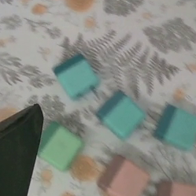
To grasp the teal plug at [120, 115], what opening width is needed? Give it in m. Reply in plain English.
About 0.046 metres.
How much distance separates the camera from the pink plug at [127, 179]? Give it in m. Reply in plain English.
About 0.332 metres.
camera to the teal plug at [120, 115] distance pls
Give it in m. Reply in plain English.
Estimated at 0.355 metres.
